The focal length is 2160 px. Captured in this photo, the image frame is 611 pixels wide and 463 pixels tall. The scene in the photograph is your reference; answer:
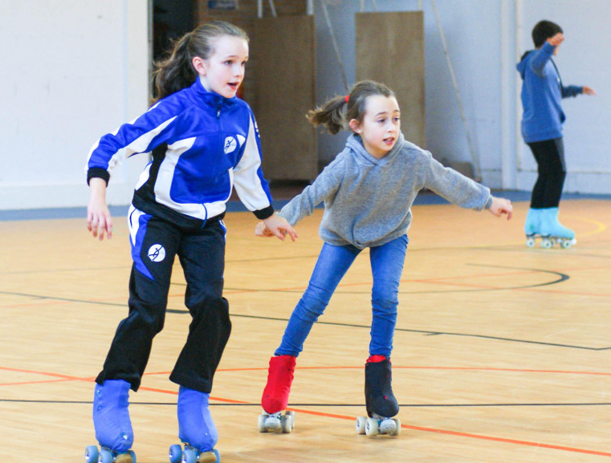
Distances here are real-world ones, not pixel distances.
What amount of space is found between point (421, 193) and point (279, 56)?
9.22 ft

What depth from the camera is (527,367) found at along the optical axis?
7.49 metres

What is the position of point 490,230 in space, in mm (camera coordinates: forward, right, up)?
(17853, 1530, 7)

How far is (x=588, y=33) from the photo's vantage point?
977 inches

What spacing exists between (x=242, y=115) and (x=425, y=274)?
7.23 meters

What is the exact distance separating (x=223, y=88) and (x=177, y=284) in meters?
6.87

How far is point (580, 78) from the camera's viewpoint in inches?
988

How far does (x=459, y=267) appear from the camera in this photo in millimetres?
13276

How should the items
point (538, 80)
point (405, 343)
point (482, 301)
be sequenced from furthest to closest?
point (538, 80) → point (482, 301) → point (405, 343)

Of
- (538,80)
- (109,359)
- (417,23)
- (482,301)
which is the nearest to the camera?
(109,359)

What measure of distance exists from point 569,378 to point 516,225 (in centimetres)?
1143

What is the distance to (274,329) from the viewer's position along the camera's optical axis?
913cm

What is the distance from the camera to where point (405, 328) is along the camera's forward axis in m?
9.11

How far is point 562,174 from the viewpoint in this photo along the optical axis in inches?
583

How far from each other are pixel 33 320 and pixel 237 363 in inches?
84.6

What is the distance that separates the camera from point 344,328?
30.1ft

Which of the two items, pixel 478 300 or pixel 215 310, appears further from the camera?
pixel 478 300

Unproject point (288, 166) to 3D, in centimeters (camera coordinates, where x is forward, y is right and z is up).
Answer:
(2826, -22, 85)

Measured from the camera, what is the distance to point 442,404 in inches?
254

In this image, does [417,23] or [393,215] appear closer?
[393,215]

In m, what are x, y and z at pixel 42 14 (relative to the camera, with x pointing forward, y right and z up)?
(22.58, -2.74, 2.27)

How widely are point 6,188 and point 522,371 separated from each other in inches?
619

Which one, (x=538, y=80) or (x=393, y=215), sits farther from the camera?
(x=538, y=80)
